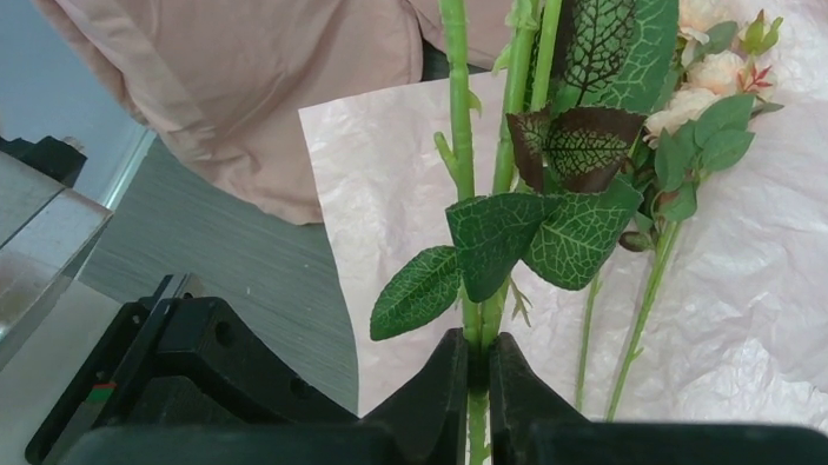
Q: In the camera image, with column numbers increasing rightward, does the leafy stem seen at column 664, row 246 have a larger or smaller column number than the gripper?
[a] larger [b] smaller
A: a
Q: In a y-up frame laid over the photo, is the y component of the offset vector from the leafy stem seen at column 664, row 246 toward the bloom seen at column 713, row 74 negative or positive?
[a] negative [b] positive
A: b
Q: If you pan a magnifier downward starting at the photo's top edge, which of the leafy stem seen at column 664, row 246 or the bloom seen at column 713, row 74 does it pass over first?
[a] the leafy stem [b] the bloom
A: b
